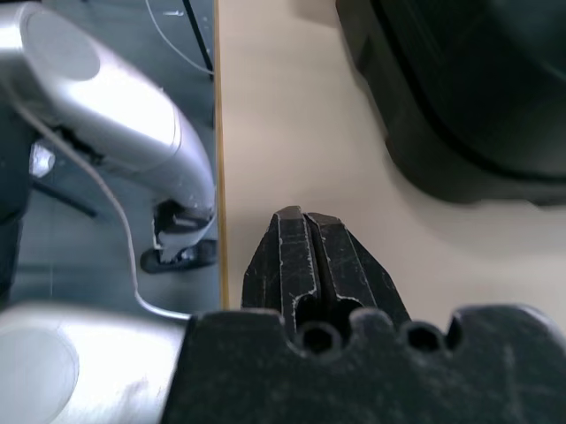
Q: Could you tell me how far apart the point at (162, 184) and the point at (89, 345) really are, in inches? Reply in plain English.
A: The segment joining the point at (162, 184) and the point at (89, 345) has a length of 9.2 inches.
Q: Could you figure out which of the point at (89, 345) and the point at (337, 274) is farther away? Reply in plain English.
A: Of the point at (89, 345) and the point at (337, 274), the more distant from the viewpoint is the point at (89, 345).
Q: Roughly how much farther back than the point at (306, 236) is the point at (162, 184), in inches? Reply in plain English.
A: The difference in camera distance, the point at (162, 184) minus the point at (306, 236), is 13.8 inches.
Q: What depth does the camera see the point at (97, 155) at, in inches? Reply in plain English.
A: The point at (97, 155) sits 13.4 inches from the camera.
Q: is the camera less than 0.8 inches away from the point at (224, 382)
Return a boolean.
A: false
